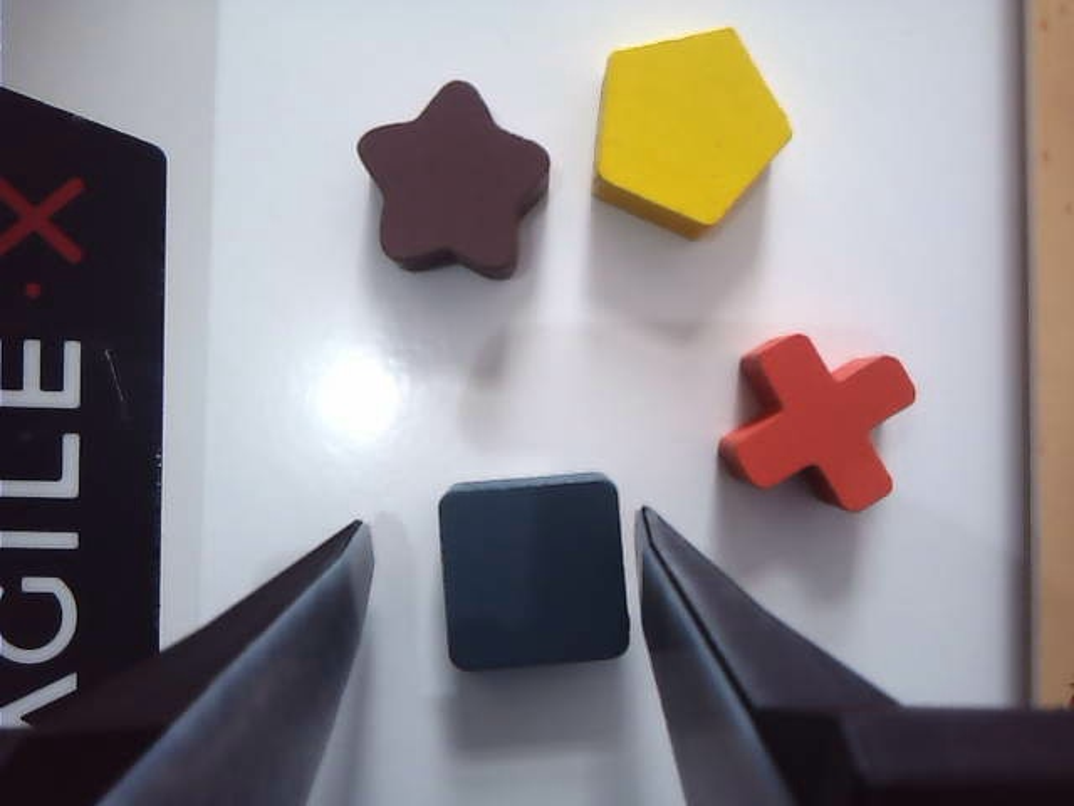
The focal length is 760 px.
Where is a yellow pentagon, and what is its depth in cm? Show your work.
Location: (688, 125)
Opposite edges: (598, 132), (791, 132)
Size in the image = 791 - 598 = 193 px
Physical size: about 3.6 cm
Distance from the camera = focal length * physical size / size in the image = 760 * 3.6 / 193 = 14.2 cm
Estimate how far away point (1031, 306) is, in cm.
15.0
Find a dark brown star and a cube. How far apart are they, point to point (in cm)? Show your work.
Dark brown star: at (455, 177), depth: about 14.0 cm
Cube: at (536, 570), depth: about 13.4 cm
Difference in the image plane: about 7.2 cm
Depth difference = 14.0 - 13.4 = 0.6 cm
Total distance = sqrt(difference in the image plane^2 + depth difference^2) = sqrt(7.2^2 + 0.6^2) = 7.2 cm
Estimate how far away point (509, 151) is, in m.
0.140
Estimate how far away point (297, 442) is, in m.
0.150
